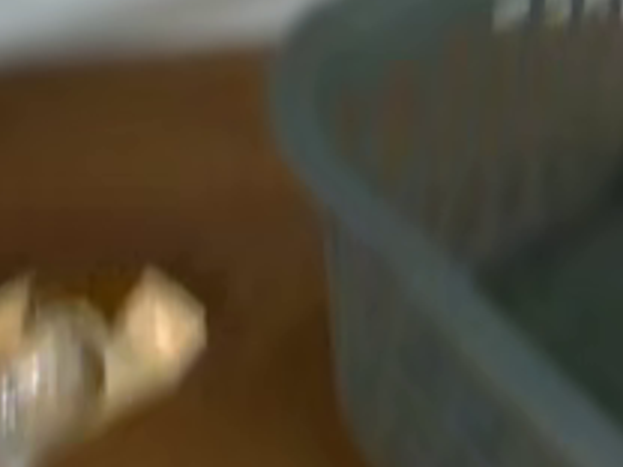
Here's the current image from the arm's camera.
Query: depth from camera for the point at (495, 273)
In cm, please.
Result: Depth: 63.1 centimetres.
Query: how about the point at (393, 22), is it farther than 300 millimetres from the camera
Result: yes
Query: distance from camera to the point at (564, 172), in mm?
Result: 677 millimetres, roughly.
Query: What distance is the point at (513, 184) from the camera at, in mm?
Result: Its depth is about 669 millimetres.
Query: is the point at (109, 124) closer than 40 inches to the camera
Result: yes
